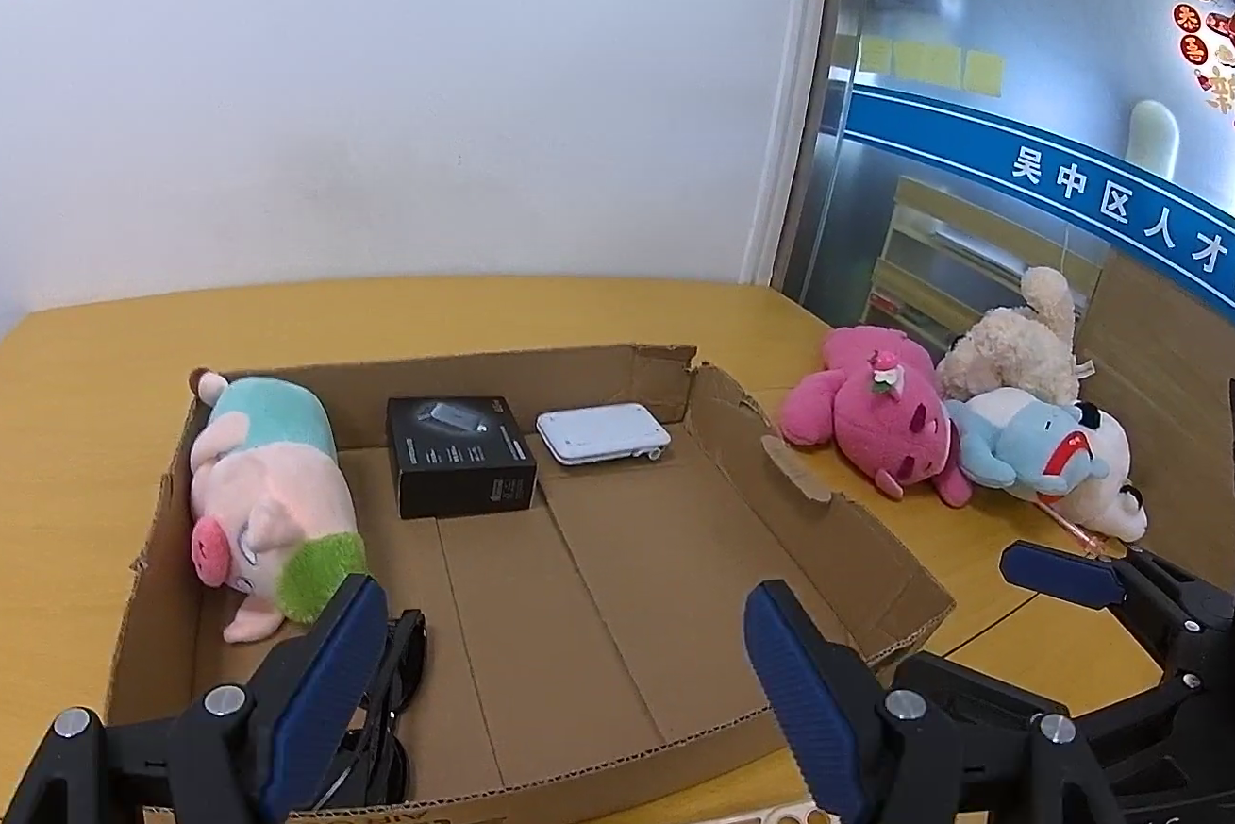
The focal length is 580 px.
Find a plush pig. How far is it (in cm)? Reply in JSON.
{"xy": [275, 518], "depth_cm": 27.3}
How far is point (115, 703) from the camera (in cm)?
16.7
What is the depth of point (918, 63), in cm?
69.7
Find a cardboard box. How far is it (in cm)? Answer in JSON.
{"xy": [458, 454], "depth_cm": 40.8}
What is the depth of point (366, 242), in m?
0.809
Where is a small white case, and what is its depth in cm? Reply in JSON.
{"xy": [599, 432], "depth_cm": 49.1}
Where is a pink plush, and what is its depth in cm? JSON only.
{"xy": [877, 403], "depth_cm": 49.2}
